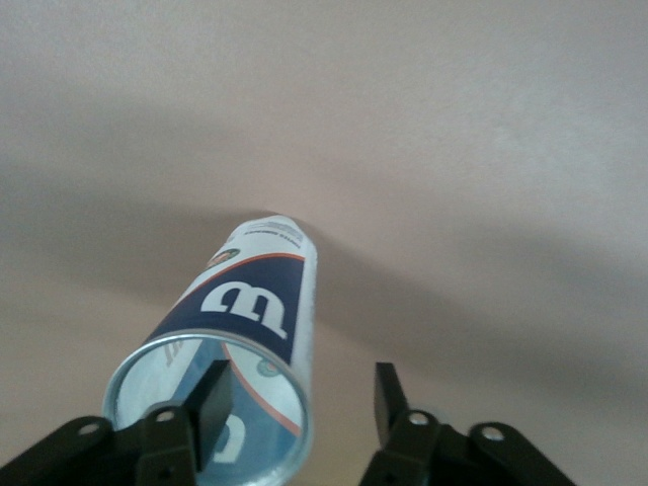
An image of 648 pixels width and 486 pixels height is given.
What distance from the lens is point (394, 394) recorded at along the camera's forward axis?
0.131m

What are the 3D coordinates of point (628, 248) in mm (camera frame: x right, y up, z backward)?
(264, -1, -341)

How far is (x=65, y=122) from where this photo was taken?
0.304 metres

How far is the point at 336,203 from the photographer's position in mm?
326

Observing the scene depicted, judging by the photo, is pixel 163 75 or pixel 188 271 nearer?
pixel 163 75

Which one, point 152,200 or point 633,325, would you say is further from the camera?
point 633,325

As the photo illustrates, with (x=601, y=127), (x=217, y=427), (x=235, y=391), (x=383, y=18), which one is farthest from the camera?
(x=601, y=127)

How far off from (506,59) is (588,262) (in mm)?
190

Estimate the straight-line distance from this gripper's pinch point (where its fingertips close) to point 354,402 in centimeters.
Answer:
24.2

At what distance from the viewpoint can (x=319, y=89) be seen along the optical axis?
11.78 inches

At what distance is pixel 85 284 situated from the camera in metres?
0.345

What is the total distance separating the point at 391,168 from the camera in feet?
1.043

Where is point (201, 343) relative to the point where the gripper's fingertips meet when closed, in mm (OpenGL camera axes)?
(-47, 18, -15)

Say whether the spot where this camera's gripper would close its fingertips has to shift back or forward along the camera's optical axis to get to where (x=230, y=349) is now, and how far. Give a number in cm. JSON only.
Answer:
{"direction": "forward", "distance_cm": 2.1}

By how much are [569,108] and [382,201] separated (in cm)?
16.3

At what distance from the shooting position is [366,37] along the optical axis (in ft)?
0.948

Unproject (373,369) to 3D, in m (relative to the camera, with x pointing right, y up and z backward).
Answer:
(0.044, -0.116, -0.375)

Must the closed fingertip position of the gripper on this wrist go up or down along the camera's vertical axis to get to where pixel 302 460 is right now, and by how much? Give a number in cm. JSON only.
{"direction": "down", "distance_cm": 2.4}

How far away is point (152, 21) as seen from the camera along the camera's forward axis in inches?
11.19

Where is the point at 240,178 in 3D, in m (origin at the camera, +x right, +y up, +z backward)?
(-0.070, 0.056, -0.319)

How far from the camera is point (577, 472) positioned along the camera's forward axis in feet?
1.364

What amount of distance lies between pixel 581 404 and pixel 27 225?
54.1 centimetres

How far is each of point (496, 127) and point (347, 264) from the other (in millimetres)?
164

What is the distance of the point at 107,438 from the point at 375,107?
10.73 inches

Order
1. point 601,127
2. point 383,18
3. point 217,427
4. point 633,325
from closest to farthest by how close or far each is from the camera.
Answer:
point 217,427
point 383,18
point 601,127
point 633,325

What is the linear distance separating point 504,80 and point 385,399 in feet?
0.894

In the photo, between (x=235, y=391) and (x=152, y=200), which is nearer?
(x=235, y=391)
